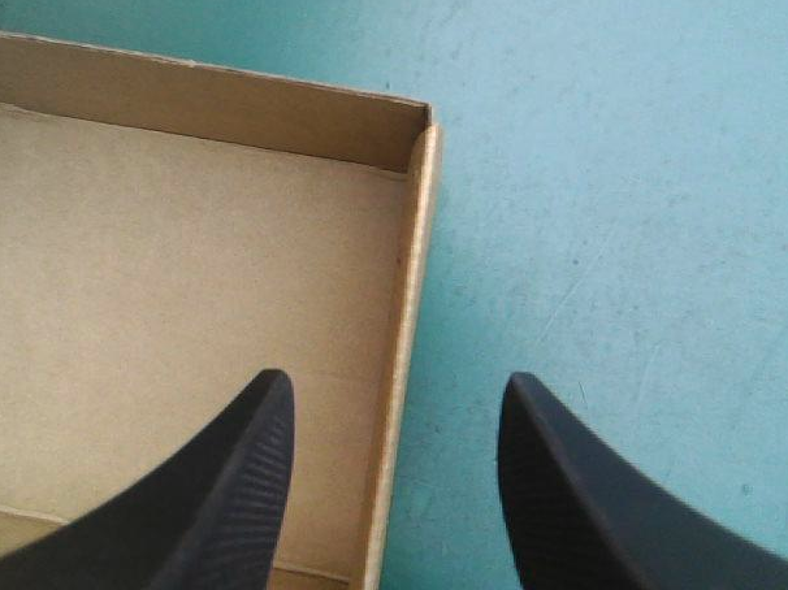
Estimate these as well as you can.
* **the box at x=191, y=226 lateral offset from jaws:** 9 cm left
* **the box forward distance from tips along the gripper's axis:** 16 cm
